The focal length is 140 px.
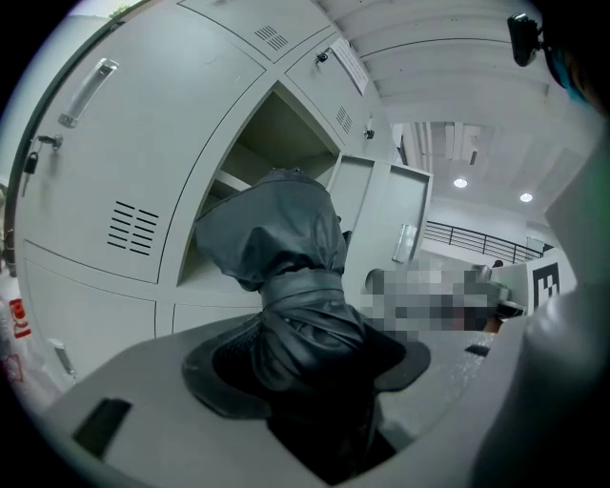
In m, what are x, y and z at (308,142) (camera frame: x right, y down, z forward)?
(0.007, -0.308, 0.388)

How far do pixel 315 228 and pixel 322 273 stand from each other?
30mm

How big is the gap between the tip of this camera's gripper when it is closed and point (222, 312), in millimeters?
230

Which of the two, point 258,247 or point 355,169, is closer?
point 258,247

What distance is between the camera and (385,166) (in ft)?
1.038

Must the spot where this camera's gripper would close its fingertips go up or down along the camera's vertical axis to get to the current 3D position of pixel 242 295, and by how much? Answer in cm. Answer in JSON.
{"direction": "down", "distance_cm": 5.4}

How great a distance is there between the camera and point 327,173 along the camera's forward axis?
15.61 inches

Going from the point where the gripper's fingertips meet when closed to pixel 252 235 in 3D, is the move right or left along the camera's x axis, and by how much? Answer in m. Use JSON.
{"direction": "left", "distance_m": 0.041}

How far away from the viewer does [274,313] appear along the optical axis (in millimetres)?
84

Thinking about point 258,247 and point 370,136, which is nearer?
point 258,247

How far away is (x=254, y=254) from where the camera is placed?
87 mm

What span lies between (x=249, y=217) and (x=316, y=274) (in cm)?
5.6

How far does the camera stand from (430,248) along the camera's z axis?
4420 millimetres

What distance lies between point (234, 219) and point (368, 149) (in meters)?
0.576

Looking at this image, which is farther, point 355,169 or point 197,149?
point 355,169

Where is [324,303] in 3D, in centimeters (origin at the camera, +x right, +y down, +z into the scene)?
(1.2, 3.8, 8.5)

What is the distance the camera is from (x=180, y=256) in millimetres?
175

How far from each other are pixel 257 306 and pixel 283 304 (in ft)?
0.842

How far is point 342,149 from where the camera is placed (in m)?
0.362

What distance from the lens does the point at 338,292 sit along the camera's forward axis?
95 millimetres

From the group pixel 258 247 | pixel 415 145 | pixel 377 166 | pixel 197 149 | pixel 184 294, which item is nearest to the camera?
pixel 258 247

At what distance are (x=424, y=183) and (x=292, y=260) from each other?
0.401 m

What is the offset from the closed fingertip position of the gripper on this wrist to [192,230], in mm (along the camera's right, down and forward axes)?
(-180, -73, 74)

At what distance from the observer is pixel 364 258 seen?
1.022 ft

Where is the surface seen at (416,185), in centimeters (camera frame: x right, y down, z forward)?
(28.0, -14.6, 29.7)

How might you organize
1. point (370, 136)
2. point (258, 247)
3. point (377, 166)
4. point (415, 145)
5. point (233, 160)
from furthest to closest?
point (415, 145) → point (233, 160) → point (370, 136) → point (377, 166) → point (258, 247)
